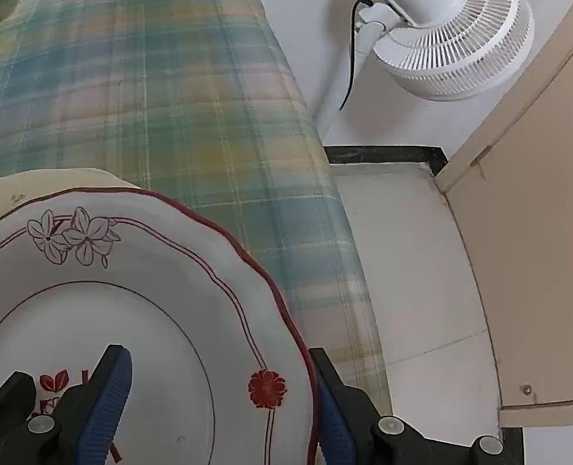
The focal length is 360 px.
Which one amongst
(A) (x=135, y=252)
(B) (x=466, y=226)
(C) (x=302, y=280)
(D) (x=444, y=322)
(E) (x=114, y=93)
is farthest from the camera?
(B) (x=466, y=226)

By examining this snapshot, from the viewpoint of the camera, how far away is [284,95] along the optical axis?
0.25m

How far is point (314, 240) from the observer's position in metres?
0.20

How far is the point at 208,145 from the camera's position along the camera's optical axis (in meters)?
0.22

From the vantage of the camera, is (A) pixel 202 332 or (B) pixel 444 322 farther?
(B) pixel 444 322

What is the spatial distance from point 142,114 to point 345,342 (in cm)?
19.0

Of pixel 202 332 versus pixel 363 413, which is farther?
pixel 202 332

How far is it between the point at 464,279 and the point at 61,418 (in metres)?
1.23

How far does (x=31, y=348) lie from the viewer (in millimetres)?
116

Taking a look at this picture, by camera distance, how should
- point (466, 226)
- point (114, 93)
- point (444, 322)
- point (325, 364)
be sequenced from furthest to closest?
point (466, 226)
point (444, 322)
point (114, 93)
point (325, 364)

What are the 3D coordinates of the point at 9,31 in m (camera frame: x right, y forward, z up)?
(-0.259, 0.238, 0.214)

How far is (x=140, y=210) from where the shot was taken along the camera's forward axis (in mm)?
123

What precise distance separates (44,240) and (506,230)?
3.763 feet

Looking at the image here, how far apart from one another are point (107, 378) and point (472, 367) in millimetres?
1177

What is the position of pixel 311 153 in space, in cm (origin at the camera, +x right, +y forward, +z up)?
(1.7, 23.1, 5.2)

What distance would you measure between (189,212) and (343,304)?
10.5 cm

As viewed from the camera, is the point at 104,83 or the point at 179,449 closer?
the point at 179,449

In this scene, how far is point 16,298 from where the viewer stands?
0.12 meters

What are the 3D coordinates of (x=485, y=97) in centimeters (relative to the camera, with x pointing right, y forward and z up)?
(60.2, 89.3, 40.0)

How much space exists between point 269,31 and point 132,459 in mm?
329

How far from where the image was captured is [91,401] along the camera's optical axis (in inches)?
2.94

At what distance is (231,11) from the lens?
0.29 m

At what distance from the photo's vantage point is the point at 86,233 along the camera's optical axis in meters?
0.12
